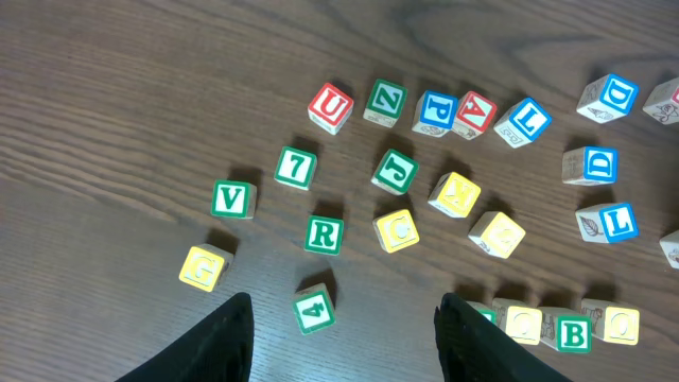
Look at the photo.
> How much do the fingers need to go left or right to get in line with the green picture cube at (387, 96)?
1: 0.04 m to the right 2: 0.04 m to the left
1
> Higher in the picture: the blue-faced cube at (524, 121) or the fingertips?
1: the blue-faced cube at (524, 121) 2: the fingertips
1
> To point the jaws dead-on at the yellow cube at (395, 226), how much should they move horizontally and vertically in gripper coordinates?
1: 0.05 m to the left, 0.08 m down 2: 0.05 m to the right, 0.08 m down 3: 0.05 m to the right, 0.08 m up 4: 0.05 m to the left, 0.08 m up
2
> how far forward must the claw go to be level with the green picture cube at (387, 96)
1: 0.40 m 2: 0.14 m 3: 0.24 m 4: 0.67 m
3
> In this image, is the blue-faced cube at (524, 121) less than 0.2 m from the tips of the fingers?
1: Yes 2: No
2
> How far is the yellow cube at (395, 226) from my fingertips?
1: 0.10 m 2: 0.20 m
2
